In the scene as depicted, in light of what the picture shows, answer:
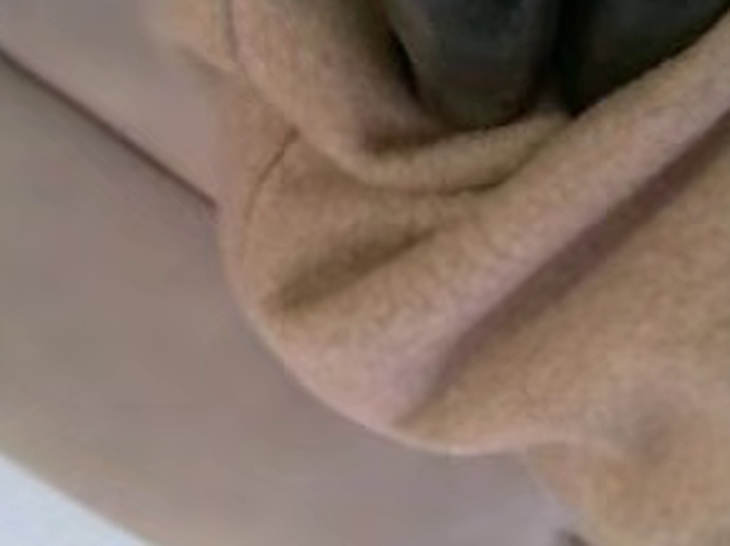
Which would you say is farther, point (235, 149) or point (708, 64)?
point (235, 149)

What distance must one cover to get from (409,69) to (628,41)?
0.022 m

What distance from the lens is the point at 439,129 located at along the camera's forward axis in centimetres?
8.8

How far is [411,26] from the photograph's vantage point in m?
0.075

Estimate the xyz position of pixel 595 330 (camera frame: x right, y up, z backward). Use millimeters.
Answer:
(20, -5, -87)

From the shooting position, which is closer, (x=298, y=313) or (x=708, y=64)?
(x=708, y=64)

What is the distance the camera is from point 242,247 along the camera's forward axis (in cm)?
11.0

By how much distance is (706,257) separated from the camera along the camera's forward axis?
0.265ft

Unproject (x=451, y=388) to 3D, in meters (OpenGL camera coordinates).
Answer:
(0.008, -0.011, -0.098)

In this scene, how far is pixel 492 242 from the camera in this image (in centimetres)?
8.5

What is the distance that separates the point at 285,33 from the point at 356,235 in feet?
0.069

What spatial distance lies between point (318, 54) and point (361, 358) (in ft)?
0.097

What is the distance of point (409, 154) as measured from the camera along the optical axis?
0.089 m

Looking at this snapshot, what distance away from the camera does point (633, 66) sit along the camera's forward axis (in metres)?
0.075

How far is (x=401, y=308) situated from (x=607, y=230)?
20mm

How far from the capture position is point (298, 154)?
100 millimetres

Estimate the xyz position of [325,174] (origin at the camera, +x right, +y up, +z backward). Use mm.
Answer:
(-4, 10, -97)

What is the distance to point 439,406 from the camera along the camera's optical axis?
101 mm
